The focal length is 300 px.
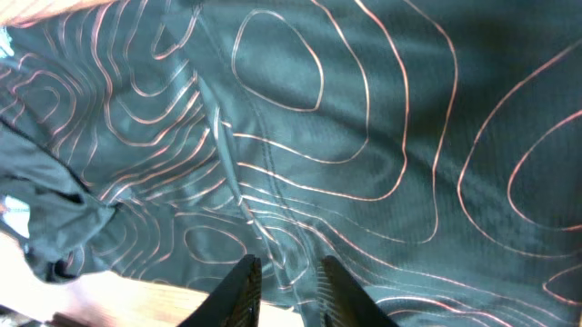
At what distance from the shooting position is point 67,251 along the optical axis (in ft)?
0.980

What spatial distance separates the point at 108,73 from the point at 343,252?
176 millimetres

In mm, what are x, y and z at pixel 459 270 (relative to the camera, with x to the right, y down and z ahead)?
(85, 54, 145)

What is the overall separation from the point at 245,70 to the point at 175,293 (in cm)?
24.4

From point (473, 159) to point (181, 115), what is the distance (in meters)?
0.148

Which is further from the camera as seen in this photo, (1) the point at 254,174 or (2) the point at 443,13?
(1) the point at 254,174

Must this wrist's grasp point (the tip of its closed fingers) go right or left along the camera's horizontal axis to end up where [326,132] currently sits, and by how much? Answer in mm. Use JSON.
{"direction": "right", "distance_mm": 18}

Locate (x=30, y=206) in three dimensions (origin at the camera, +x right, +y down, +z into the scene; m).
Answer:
(-0.261, 0.045, 0.296)

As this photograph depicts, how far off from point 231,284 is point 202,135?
115 mm

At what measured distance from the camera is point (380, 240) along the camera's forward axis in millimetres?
152

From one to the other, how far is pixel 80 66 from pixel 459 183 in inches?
8.81

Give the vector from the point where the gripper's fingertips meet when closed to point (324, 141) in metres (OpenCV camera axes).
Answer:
(0.017, -0.045, 0.046)

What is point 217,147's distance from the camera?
0.548ft

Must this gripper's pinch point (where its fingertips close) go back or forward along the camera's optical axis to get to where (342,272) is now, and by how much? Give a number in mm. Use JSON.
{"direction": "back", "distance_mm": 18}

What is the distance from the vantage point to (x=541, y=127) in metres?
0.103

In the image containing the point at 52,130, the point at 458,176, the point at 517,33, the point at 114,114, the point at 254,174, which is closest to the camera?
the point at 517,33

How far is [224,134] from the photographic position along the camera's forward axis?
0.159 meters

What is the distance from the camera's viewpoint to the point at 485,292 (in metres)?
0.147

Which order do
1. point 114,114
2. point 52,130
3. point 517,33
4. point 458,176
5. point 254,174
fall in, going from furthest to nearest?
1. point 52,130
2. point 114,114
3. point 254,174
4. point 458,176
5. point 517,33

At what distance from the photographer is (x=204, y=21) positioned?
0.141 m

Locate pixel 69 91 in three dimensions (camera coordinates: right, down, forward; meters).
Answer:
(-0.149, -0.049, 0.200)

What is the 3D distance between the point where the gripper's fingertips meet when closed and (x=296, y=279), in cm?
11.0

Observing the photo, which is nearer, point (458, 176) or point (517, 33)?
point (517, 33)

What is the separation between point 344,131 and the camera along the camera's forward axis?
134 millimetres

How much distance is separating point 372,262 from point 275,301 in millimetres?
90

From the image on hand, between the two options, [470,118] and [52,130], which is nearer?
[470,118]

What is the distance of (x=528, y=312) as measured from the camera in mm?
141
